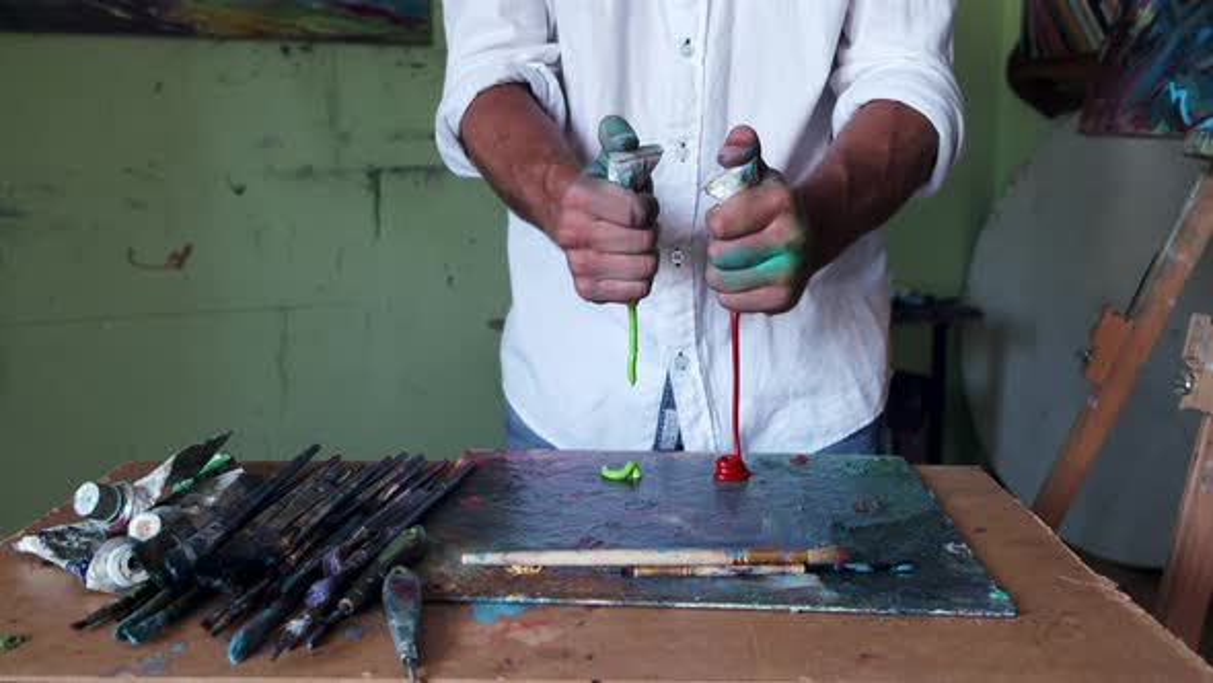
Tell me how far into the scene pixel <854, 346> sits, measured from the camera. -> 1.50 m
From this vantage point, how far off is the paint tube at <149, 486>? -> 1.25 m
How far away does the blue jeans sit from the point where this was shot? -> 1.49 m
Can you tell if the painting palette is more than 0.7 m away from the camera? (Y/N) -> Y
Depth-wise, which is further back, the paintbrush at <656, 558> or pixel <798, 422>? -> pixel <798, 422>
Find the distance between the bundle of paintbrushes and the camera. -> 1.15 m
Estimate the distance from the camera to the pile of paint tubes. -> 1.16 m
